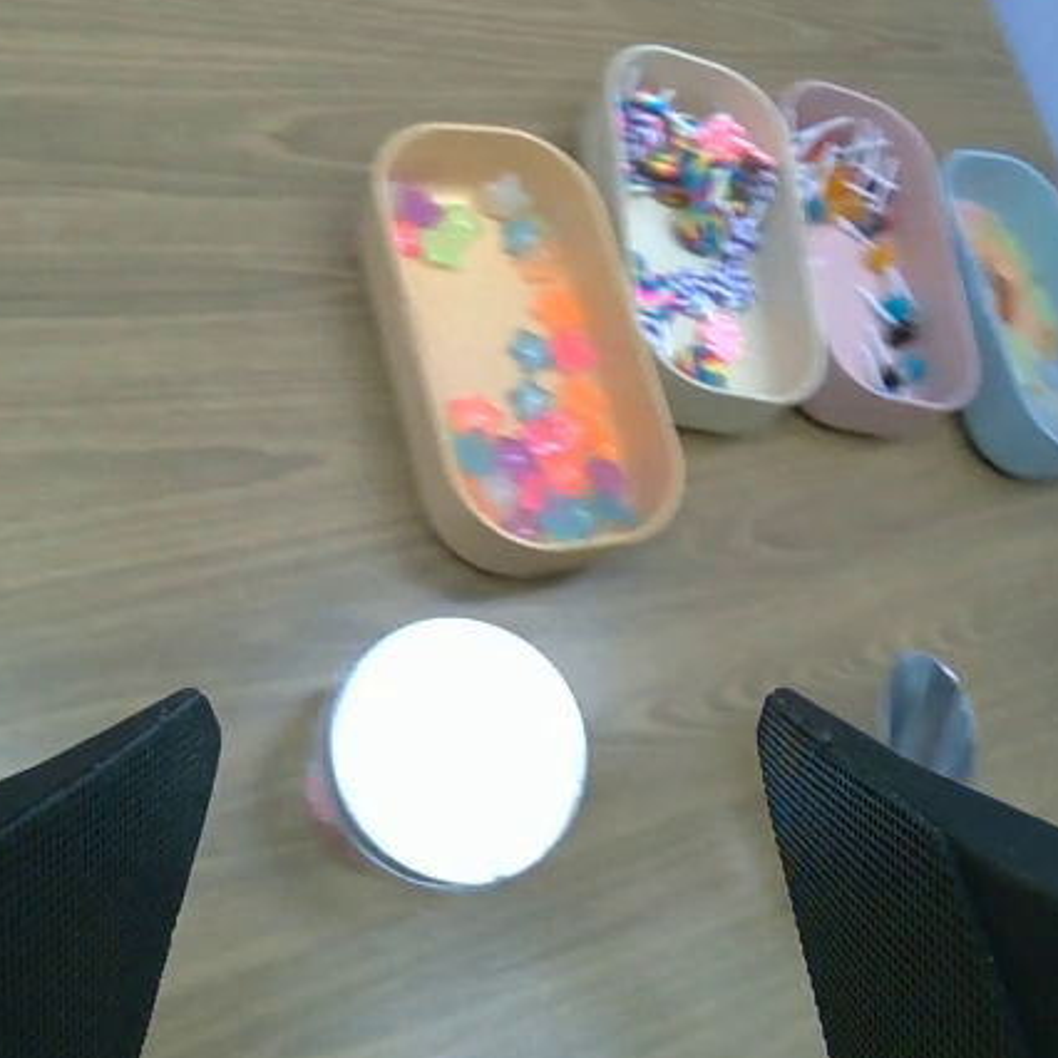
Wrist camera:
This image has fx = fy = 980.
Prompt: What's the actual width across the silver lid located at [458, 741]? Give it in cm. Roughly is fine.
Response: 8 centimetres.

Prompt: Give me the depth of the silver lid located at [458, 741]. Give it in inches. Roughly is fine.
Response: 12 inches.

